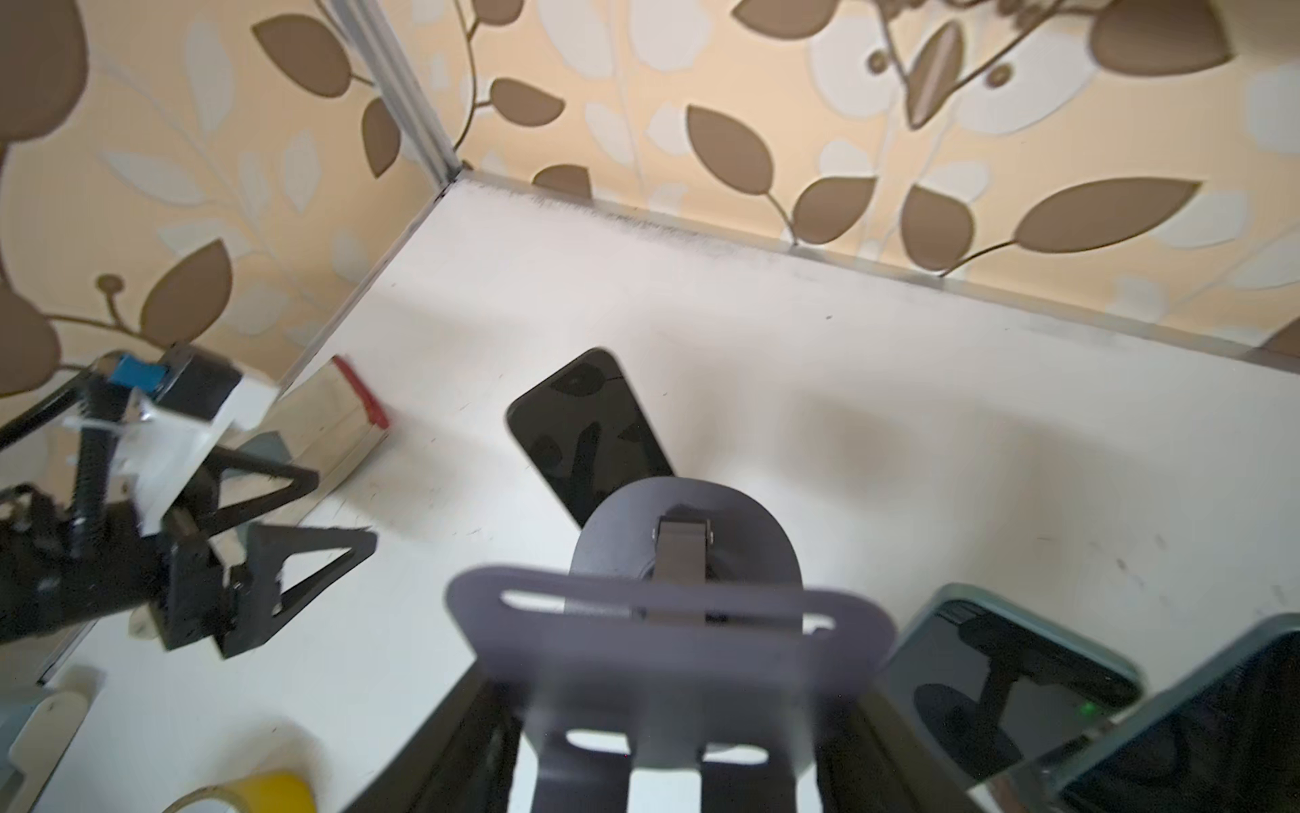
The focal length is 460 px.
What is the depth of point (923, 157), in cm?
41.4
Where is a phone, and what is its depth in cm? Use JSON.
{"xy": [579, 427], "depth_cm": 26.4}
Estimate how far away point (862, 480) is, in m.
0.388
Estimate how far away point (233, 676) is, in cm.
36.7
